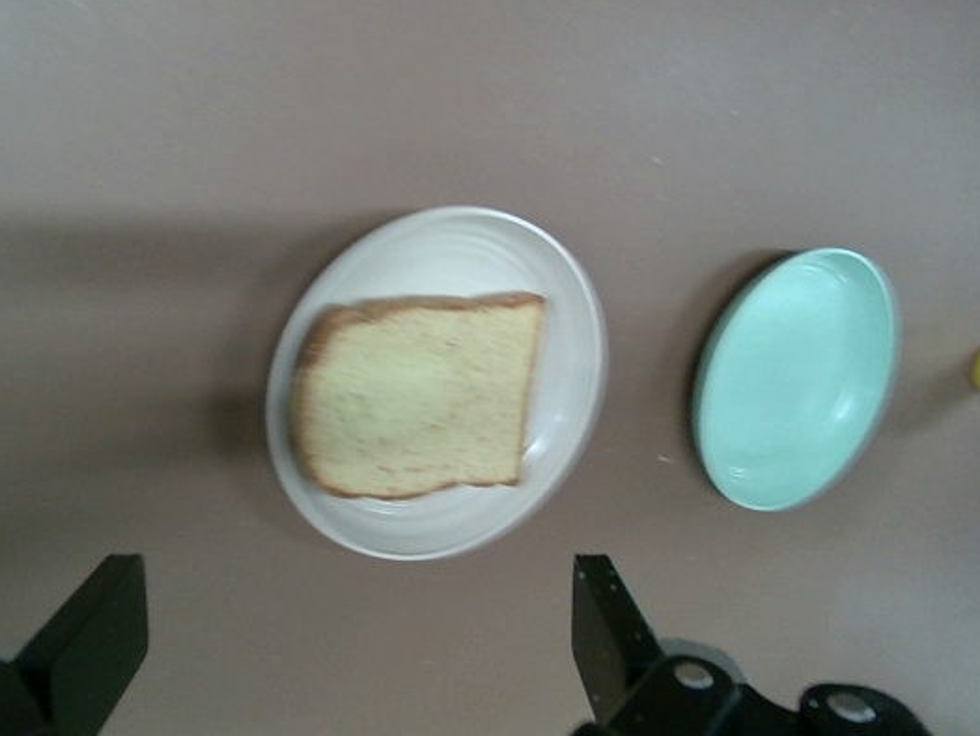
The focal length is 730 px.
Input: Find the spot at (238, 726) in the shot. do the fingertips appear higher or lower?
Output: higher
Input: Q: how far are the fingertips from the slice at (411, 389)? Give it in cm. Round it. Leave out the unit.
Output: 23
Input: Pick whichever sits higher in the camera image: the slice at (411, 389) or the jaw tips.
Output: the slice at (411, 389)
